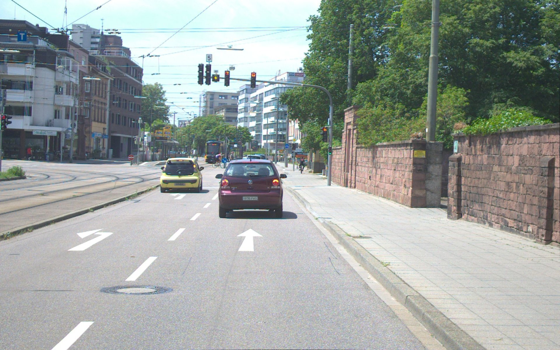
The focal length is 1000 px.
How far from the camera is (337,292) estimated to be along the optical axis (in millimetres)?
11023

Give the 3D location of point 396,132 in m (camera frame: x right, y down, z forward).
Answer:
(4.33, -1.41, 36.63)

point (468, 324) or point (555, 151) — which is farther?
point (555, 151)

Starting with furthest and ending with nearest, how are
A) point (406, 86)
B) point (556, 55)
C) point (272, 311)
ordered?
point (406, 86), point (556, 55), point (272, 311)

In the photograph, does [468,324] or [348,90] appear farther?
[348,90]

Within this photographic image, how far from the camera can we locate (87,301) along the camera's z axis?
10114mm

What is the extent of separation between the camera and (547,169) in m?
17.0

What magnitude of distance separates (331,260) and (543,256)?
3021mm

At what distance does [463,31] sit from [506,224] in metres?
31.8

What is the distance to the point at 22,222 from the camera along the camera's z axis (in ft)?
67.4

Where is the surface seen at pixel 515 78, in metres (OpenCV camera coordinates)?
(11.75, -4.55, 49.48)

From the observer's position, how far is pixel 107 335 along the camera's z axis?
826 centimetres

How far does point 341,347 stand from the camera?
7786mm

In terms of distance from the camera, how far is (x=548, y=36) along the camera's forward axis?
168 ft

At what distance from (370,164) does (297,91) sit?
22.9 meters

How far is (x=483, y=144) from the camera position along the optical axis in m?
22.3

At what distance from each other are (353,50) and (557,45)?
759 inches

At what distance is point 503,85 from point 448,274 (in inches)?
1602

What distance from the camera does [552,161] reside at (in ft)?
54.1

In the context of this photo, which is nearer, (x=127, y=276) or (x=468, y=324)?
(x=468, y=324)

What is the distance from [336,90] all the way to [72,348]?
46.4 metres

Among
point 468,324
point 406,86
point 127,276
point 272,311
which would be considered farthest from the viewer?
point 406,86

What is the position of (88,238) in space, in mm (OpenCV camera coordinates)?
(-3363, 1185, 17699)
